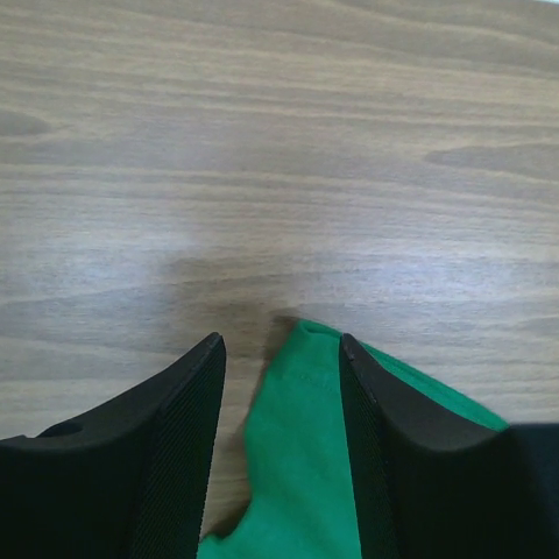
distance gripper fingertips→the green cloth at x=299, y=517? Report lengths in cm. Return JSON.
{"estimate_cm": 9.1}
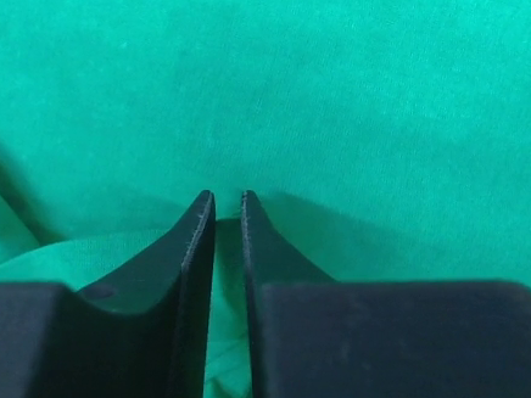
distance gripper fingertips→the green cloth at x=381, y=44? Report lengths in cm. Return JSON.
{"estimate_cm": 6.9}
